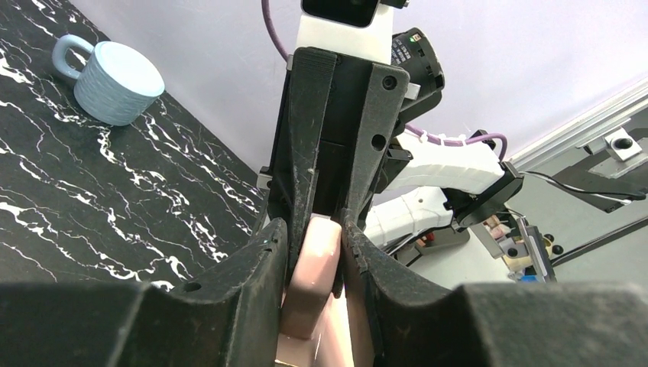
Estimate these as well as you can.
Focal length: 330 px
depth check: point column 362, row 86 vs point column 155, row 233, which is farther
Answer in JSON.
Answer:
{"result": "point column 155, row 233"}
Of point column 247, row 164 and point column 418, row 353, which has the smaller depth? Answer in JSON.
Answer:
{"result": "point column 418, row 353"}
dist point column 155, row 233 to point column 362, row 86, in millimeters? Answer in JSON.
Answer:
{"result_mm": 391}
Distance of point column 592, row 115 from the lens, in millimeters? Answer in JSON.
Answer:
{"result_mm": 658}
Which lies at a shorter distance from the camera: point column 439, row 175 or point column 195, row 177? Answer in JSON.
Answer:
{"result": "point column 439, row 175"}
